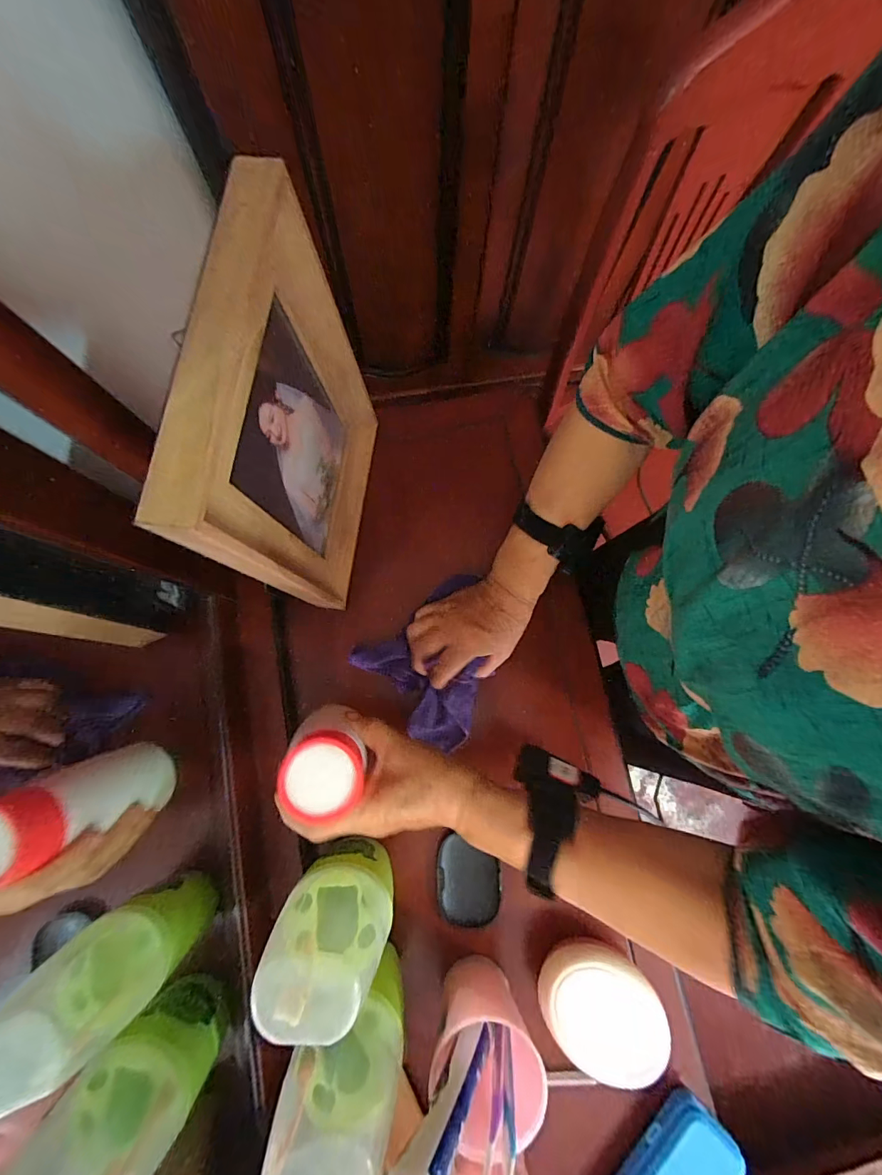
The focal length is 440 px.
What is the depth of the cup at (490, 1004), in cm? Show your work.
Edge pixels: (445, 976), (522, 1155)
True span ≈ 17.7 cm
Span in the image = √((522 − 445)² + (1155 − 976)²) = 195 px
Distance from the camera = focal length × true span ÷ span in the image = 440 × 17.7 ÷ 195 = 39.9 cm
